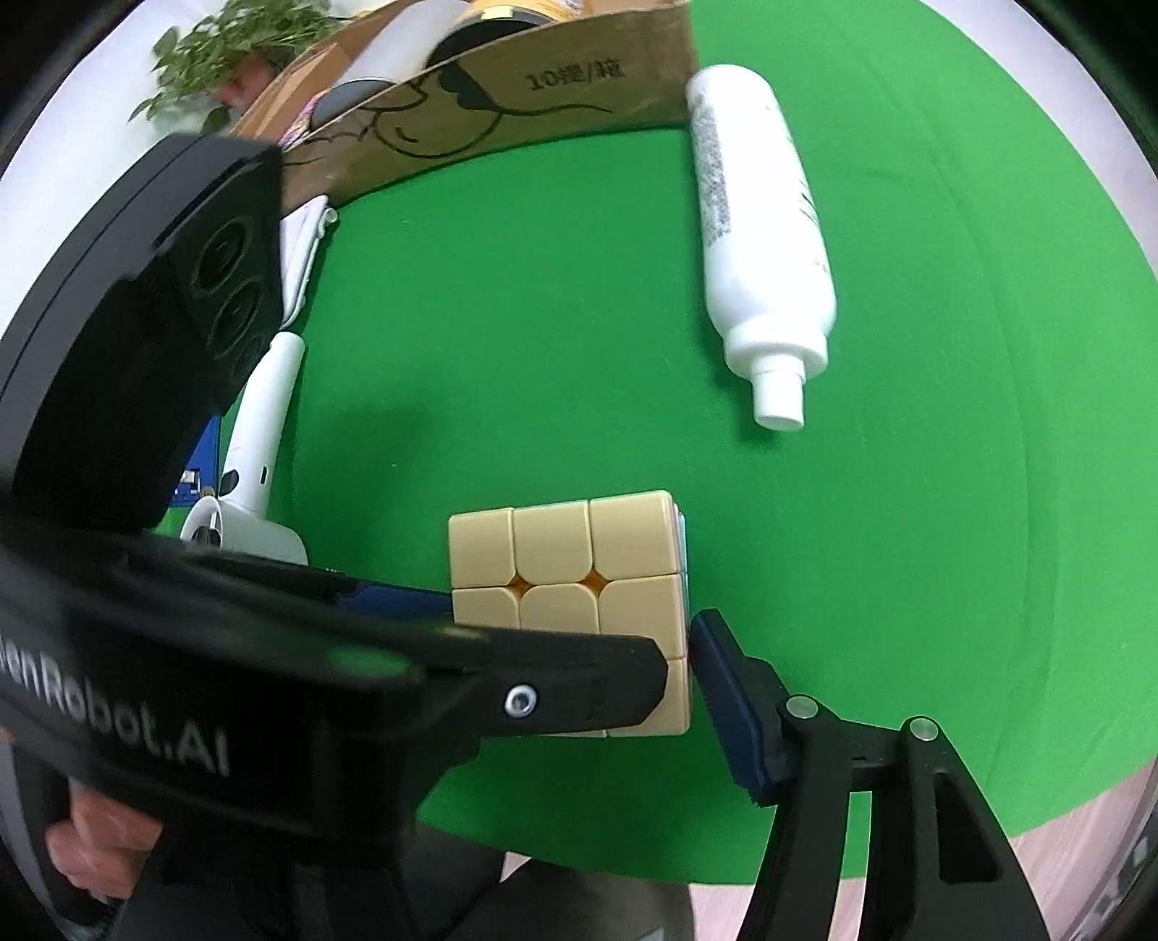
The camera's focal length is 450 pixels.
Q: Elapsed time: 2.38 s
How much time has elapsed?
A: The elapsed time is 2.38 s.
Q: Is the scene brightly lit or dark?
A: The scene is brightly lit.
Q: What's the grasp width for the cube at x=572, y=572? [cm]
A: 2.1 centimeters
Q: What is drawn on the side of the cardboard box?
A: It has a black line drawing that looks like part of a cartoon face.
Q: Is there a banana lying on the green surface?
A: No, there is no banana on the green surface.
